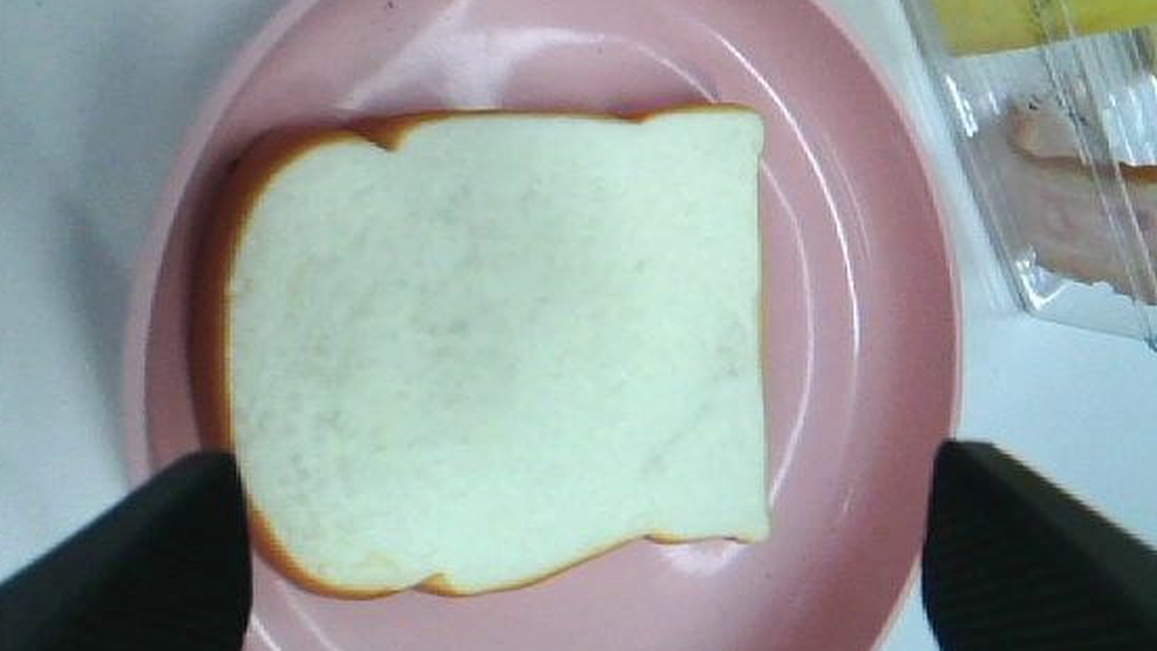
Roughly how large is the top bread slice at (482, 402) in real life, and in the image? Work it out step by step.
Real size ≈ 9.9 cm
Opposite edges: (474, 115), (488, 589)
Size in pixels = sqrt((488 - 474)^2 + (589 - 115)^2) = 474 px
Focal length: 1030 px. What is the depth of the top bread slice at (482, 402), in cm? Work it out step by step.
Distance from the camera = focal length * real size / size in pixels = 1030 * 9.9 / 474 = 21.5 cm
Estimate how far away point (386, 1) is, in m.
0.21
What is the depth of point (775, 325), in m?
0.28
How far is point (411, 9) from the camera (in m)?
0.22
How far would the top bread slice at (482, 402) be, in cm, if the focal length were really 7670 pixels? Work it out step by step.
Distance from the camera = focal length * real size / size in pixels = 7670 * 9.9 / 474 = 160.2 cm
